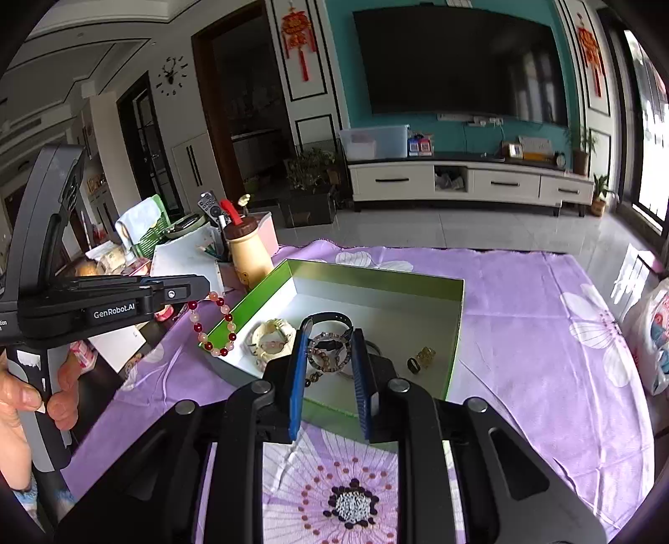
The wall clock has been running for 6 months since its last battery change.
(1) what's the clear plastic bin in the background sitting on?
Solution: The clear plastic bin is on the long white TV cabinet.
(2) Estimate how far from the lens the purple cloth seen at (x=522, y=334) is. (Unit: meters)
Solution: It's about 0.280 m away.
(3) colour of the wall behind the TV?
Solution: teal
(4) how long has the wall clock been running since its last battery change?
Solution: It has been running for 6 months since the last battery change.
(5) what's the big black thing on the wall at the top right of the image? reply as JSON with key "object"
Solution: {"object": "television"}
